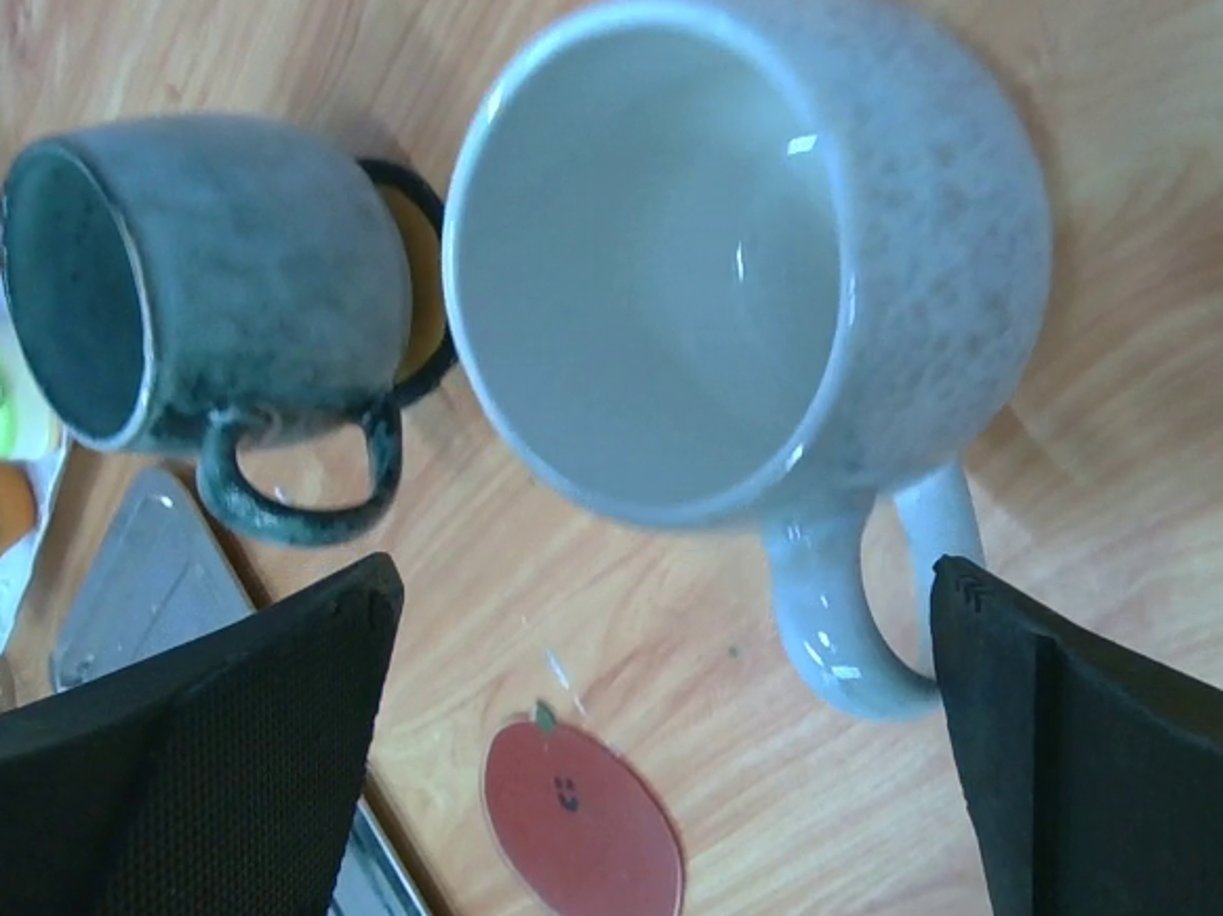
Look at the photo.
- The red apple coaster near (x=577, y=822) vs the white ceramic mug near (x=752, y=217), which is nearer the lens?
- The white ceramic mug.
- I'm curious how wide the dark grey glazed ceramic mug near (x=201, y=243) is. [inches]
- About 4.3 in, judging by the image.
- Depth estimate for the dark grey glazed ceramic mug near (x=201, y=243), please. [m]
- It's roughly 0.216 m from the lens.
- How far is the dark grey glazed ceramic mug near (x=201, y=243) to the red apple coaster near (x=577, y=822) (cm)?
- Straight line: 20.9 cm.
